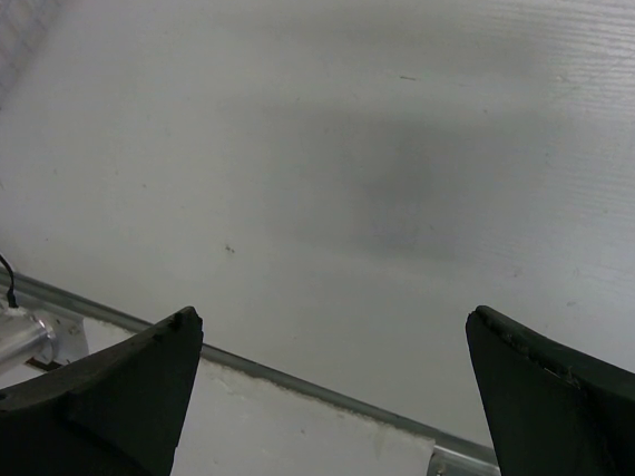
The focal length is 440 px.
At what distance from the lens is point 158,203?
396mm

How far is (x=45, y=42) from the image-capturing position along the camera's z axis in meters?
0.381

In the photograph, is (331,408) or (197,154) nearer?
(197,154)

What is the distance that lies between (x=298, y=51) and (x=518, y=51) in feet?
0.448

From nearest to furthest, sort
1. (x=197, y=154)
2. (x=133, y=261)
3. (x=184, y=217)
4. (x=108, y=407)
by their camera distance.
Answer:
(x=108, y=407), (x=197, y=154), (x=184, y=217), (x=133, y=261)

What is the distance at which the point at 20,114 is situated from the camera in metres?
0.428

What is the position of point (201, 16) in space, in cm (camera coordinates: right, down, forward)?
(-8.1, -15.5, 31.2)

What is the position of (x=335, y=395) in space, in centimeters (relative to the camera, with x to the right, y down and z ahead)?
(1.7, 14.2, 39.2)

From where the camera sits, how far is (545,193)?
258 millimetres

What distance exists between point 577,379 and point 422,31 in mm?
230

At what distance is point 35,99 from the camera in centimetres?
41.2

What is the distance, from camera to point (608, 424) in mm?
68

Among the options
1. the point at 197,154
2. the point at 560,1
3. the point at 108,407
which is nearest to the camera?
the point at 108,407

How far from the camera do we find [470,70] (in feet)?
0.827

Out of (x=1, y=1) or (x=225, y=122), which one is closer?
(x=225, y=122)

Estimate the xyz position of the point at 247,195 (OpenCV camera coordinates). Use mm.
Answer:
(-55, -33, 351)

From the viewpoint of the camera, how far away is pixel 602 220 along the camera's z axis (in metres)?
0.250

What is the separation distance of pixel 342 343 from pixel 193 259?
15.5cm

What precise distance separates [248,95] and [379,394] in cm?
26.2

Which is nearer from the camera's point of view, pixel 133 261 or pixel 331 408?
pixel 331 408

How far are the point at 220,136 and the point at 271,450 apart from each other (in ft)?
1.045

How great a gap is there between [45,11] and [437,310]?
392 millimetres

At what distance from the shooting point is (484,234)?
0.283 m
